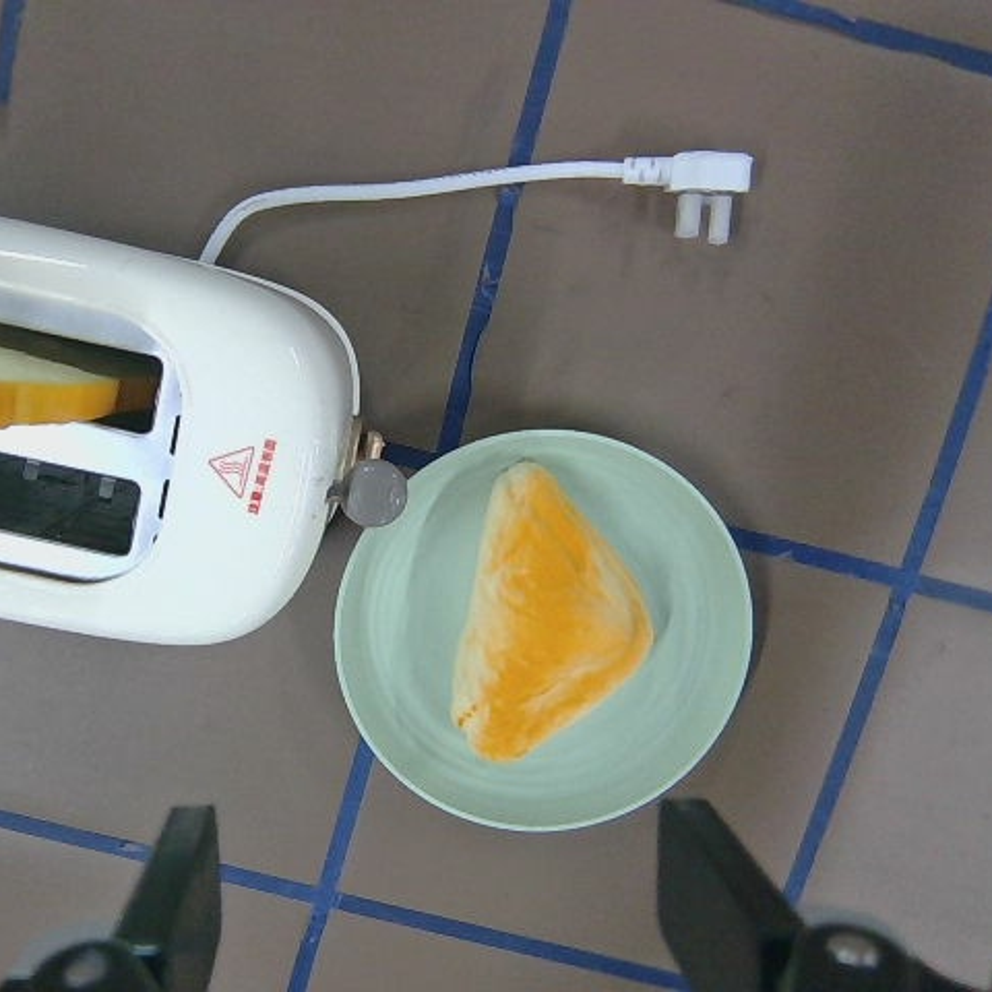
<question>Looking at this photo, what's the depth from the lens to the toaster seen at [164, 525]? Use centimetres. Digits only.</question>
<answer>31</answer>
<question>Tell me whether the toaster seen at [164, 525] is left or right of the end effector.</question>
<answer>left</answer>
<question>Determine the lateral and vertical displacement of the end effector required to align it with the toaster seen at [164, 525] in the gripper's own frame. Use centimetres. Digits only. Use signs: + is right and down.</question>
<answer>-8, -3</answer>
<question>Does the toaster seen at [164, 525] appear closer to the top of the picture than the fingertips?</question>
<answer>yes</answer>
